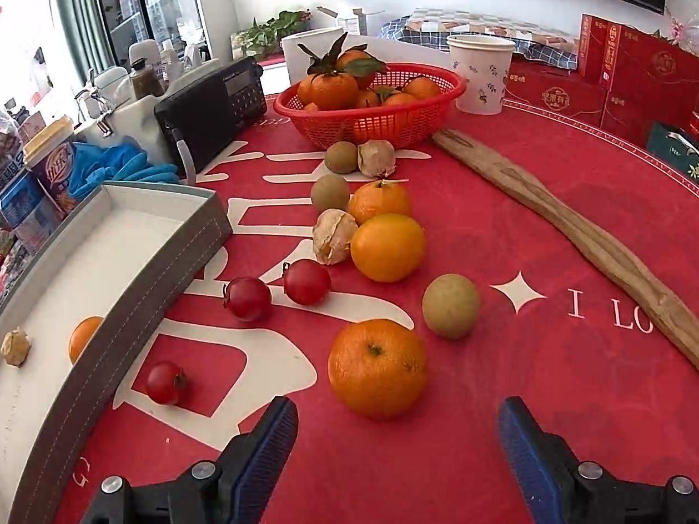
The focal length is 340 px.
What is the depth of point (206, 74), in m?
0.265
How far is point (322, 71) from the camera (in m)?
0.253
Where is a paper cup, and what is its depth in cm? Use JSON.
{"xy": [481, 58], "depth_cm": 25.8}
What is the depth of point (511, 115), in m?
0.314
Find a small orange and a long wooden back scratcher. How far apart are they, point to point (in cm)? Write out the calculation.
Small orange: pixel (382, 196), depth ≈ 17.6 cm
Long wooden back scratcher: pixel (638, 273), depth ≈ 16.1 cm
Gap across the image ≈ 15.2 cm
Depth gap = 17.6 - 16.1 = 1.5 cm
Distance = sqrt(gap across the image^2 + depth gap^2) = sqrt(15.2^2 + 1.5^2) = 15.3 cm
